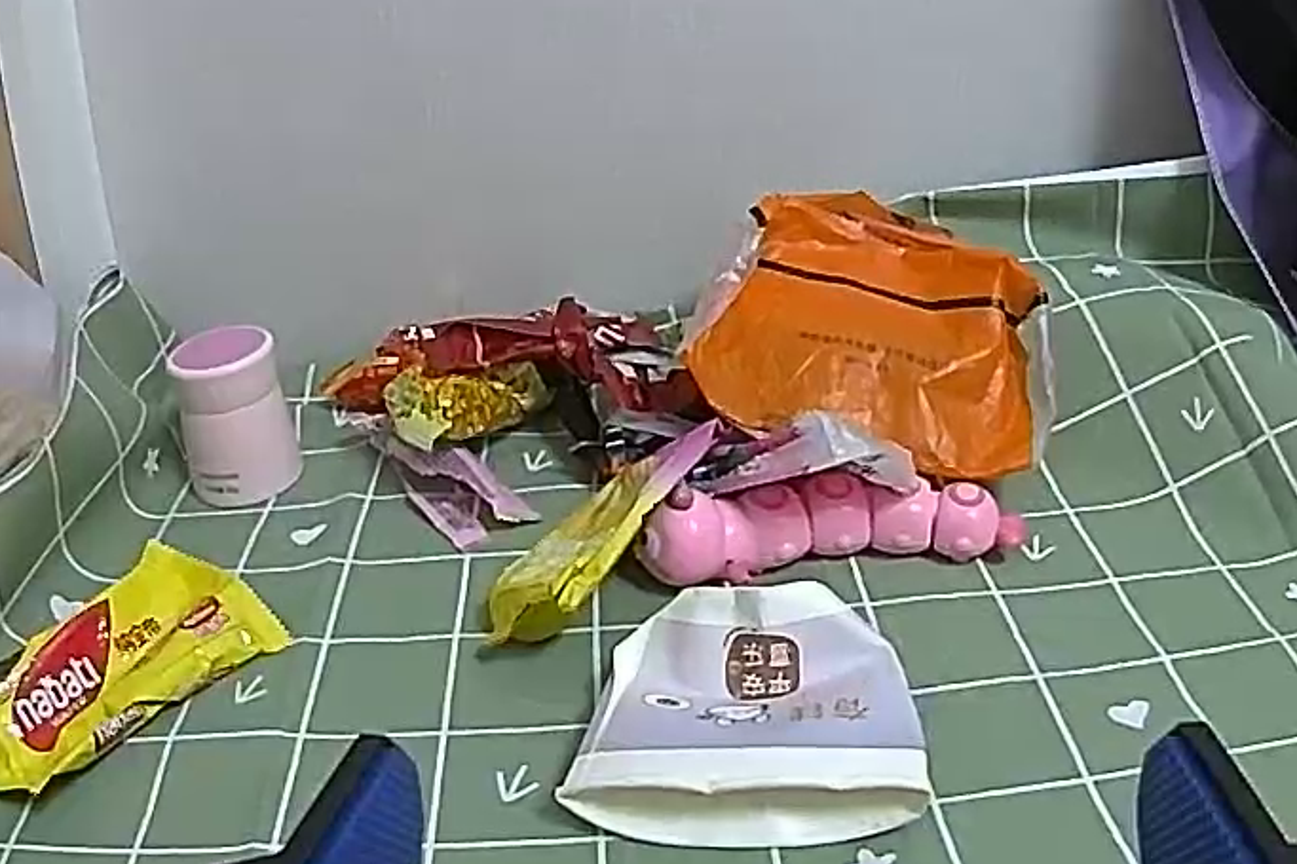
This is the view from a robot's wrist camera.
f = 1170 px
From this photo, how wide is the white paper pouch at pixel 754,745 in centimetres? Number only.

9.5

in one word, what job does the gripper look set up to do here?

Tidying

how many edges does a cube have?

A cube has 12 edges.

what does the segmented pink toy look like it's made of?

It looks like shiny hard plastic.

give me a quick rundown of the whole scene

A green cloth with a white grid and little hearts and arrows is spread out against a plain grey surface. Crumpled wrappers, an orange bag and a flattened white paper item lie around a pink caterpillar-like toy, with a pale pink container off to the left. Two blue and black gripper fingers poke in at the bottom edge.

